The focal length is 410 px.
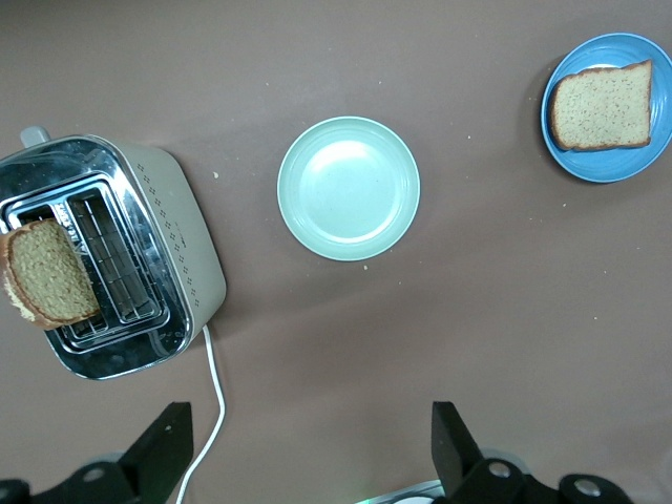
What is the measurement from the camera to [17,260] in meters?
0.369

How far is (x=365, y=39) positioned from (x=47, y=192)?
1.408 ft

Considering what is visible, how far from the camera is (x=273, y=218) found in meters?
0.594

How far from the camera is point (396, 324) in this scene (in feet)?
2.070

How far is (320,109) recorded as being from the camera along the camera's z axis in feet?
1.866

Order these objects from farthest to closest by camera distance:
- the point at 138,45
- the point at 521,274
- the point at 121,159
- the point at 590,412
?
the point at 590,412
the point at 521,274
the point at 138,45
the point at 121,159

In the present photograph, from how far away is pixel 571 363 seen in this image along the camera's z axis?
65.4 cm

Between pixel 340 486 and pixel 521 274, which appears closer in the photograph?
pixel 521 274

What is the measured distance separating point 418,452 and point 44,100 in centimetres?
76.9

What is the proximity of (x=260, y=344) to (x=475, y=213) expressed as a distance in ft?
1.249

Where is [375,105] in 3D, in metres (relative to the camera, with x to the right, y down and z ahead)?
(0.050, -0.212, 0.571)

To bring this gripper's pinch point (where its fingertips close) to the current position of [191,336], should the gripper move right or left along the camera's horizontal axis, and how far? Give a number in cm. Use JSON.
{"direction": "left", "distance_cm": 15.1}

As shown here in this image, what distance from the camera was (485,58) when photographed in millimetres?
566

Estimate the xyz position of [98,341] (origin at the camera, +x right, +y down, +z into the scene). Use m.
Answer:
(-0.255, 0.090, 0.427)

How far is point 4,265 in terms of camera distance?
0.360m

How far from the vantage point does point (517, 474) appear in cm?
10.2

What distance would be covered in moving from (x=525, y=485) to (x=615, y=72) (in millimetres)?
642

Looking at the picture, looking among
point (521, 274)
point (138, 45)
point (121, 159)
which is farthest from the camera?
point (521, 274)

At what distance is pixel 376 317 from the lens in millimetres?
628

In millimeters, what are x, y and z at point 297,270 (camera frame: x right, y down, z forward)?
(-63, 21, 609)

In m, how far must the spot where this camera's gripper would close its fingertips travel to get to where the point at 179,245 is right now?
0.346

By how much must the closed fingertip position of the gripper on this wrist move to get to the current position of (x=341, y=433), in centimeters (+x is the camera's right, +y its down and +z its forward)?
(1.4, 22.6, 49.7)

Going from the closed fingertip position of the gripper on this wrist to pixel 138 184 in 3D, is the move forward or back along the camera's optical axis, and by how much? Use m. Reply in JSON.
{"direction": "forward", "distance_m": 0.248}

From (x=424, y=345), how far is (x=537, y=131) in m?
0.360

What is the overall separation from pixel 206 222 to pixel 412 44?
1.254 ft

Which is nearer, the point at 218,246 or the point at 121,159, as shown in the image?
the point at 121,159

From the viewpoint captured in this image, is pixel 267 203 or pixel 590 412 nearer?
pixel 267 203
